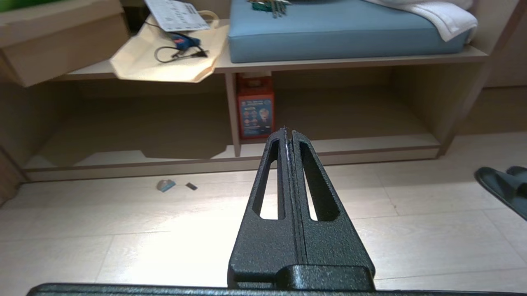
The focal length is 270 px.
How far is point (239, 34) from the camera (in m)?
0.743
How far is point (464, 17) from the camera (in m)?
0.766
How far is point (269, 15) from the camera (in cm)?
82.1
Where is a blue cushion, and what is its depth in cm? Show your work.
Position in the image: (328, 29)
Edge pixels: (229, 31), (437, 31)
Span in the image = 437 - 229 = 208 px
Actual span ~ 60.0 cm
Depth = focal length * actual span / span in the image = 270 * 60.0 / 208 = 77.9 cm
